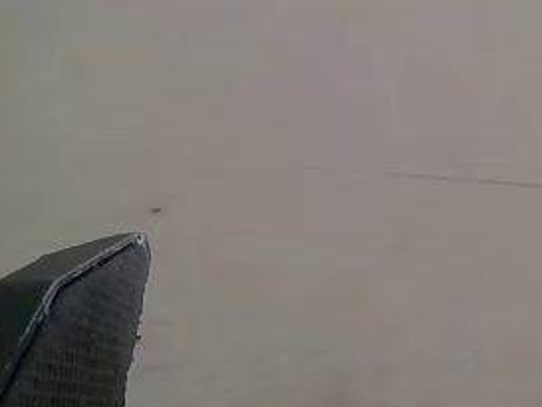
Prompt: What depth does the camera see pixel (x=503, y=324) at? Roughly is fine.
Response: about 23cm

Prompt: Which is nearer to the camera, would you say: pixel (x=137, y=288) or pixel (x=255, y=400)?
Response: pixel (x=137, y=288)

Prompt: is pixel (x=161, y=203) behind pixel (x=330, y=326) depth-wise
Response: yes

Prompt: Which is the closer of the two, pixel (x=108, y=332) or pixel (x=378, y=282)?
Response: pixel (x=108, y=332)

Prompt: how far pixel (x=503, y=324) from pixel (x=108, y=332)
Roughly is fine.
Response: about 16cm

